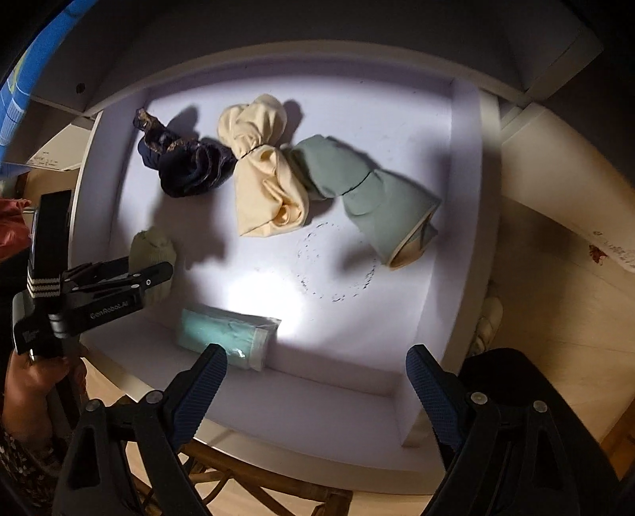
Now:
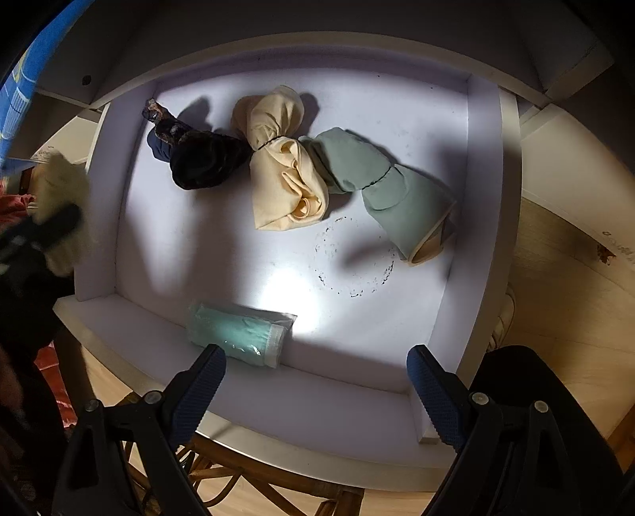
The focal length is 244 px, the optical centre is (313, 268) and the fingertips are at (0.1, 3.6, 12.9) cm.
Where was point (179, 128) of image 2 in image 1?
[168, 137]
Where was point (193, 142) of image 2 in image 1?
[181, 150]
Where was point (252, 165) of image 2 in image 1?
[235, 173]
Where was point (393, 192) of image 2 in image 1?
[371, 197]
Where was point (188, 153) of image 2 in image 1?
[176, 161]
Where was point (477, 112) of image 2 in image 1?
[459, 114]
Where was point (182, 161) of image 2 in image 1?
[170, 169]
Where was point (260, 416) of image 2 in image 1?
[244, 417]
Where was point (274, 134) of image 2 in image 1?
[256, 143]
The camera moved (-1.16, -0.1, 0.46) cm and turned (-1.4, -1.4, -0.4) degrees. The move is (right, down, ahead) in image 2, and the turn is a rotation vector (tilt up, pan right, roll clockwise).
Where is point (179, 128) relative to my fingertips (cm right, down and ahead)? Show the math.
In image 1: (168, 137)
Lens distortion: too large to triangulate
Estimated depth ≈ 20.8 cm
Right of the camera ≈ -14.9 cm
Down from the camera ≈ -15.6 cm
Offset = (right, down, depth) − fingertips = (-14.9, -15.6, 20.8) − (0.1, 3.6, 12.9) = (-15.0, -19.2, 7.9) cm
Is that point where the fingertips would close? no
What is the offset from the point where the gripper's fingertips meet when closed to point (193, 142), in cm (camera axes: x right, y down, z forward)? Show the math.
In image 1: (181, 150)
Lens distortion: too large to triangulate
Estimated depth ≈ 19.9 cm
Right of the camera ≈ -12.0 cm
Down from the camera ≈ -12.6 cm
Offset = (right, down, depth) − fingertips = (-12.0, -12.6, 19.9) − (0.1, 3.6, 12.9) = (-12.1, -16.2, 7.0) cm
Is that point where the fingertips would close? no
